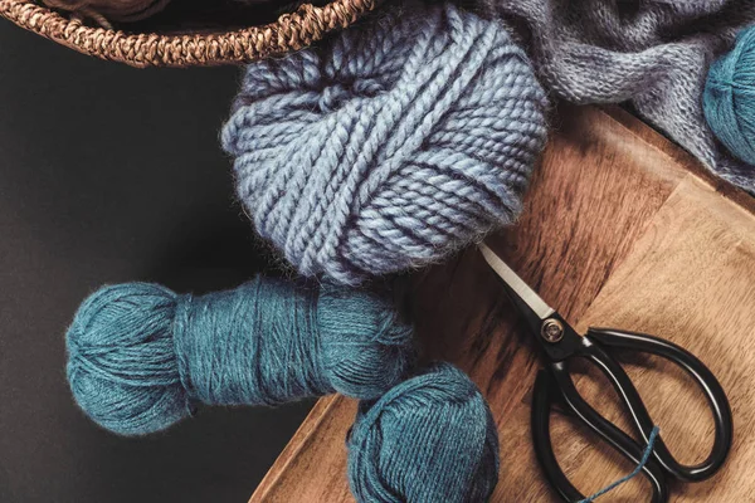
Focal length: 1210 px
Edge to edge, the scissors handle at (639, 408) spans 0.046 metres.
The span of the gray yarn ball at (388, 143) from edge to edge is 0.146 metres.
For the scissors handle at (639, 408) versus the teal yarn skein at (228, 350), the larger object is the teal yarn skein.
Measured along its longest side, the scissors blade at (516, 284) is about 0.052 metres.
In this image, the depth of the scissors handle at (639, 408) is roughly 0.624 metres.
